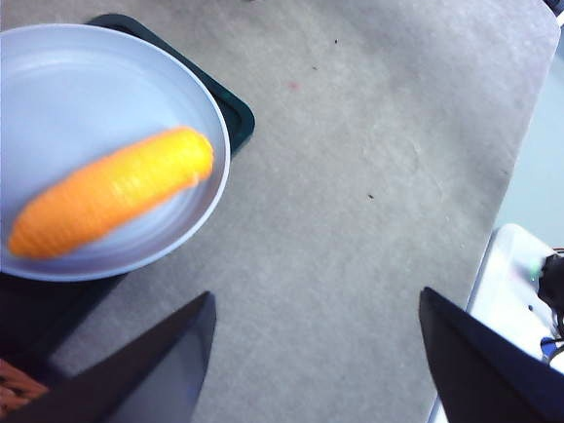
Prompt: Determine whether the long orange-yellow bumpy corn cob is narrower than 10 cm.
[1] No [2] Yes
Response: [2]

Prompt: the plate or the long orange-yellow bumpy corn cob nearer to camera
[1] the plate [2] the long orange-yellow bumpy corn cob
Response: [2]

